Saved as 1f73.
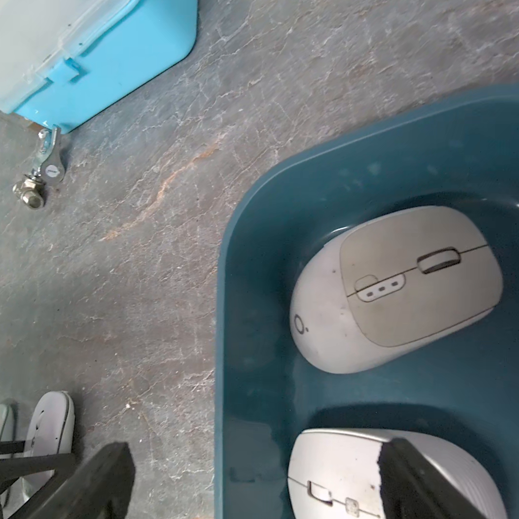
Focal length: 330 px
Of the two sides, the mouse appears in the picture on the right.
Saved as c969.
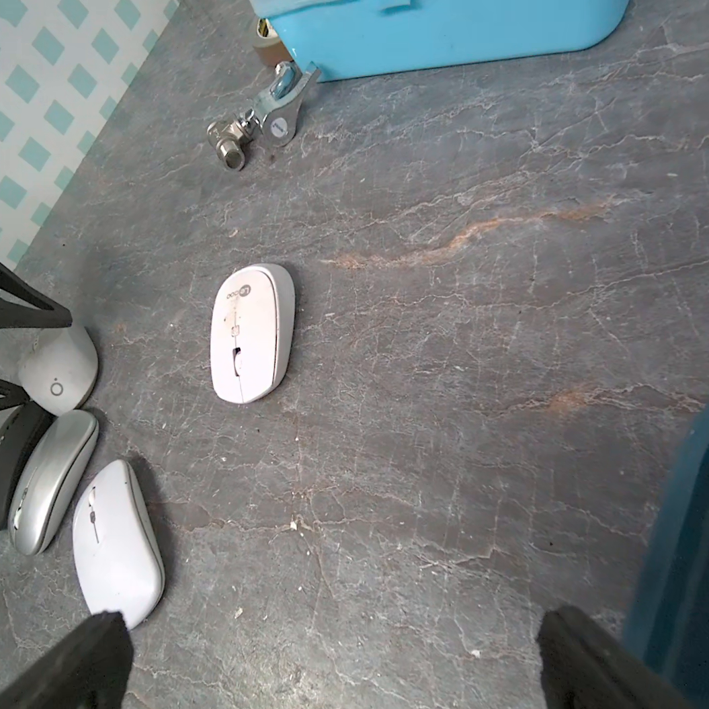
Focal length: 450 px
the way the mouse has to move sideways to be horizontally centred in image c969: right.
